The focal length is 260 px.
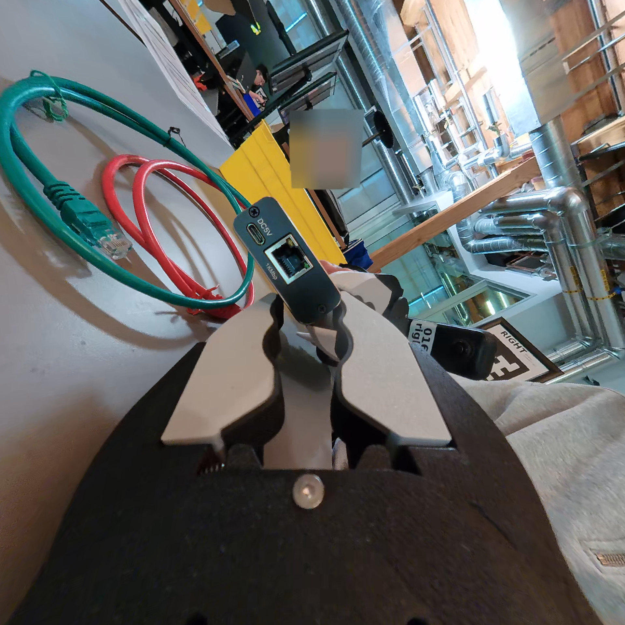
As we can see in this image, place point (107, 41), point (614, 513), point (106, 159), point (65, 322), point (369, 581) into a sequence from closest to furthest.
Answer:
point (369, 581) → point (65, 322) → point (106, 159) → point (614, 513) → point (107, 41)

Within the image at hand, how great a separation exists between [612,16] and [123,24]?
3549 mm

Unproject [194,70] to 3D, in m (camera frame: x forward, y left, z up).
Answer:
(2.587, 1.161, 2.388)

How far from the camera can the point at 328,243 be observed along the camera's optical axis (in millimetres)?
448

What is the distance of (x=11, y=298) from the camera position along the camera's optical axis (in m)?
0.091

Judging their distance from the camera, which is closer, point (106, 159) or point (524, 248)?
point (106, 159)

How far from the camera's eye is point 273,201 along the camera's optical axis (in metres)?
0.107

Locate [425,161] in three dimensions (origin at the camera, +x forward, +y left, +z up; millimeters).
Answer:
(4734, -2036, 2724)

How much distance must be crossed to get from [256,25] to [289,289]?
297.6cm

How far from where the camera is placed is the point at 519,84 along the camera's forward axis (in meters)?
2.009

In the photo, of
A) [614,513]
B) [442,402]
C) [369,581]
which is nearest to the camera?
[369,581]

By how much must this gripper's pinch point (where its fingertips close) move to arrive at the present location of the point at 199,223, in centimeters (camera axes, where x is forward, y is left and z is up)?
(11.5, 11.1, 7.9)

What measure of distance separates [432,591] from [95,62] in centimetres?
40.3

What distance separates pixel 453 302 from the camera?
398.4 cm

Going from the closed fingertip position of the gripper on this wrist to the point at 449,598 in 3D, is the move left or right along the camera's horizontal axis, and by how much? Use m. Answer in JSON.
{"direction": "right", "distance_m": 0.021}

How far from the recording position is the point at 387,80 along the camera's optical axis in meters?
4.382

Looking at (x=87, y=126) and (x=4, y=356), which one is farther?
(x=87, y=126)

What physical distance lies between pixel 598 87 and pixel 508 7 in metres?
1.241

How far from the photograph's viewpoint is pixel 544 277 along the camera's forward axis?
306.7 centimetres

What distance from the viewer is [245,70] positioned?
3152 mm

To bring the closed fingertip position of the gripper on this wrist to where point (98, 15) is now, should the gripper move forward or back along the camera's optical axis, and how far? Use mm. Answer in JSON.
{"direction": "forward", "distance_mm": 167}

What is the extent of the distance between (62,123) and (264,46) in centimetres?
674.5

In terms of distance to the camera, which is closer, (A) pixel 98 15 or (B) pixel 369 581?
(B) pixel 369 581

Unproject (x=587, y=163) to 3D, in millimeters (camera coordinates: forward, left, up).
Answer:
(2408, -2527, 1370)

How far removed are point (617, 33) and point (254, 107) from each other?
367.6 centimetres

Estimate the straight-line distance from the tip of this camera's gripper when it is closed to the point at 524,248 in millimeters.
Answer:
3864

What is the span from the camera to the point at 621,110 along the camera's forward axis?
222.2 centimetres
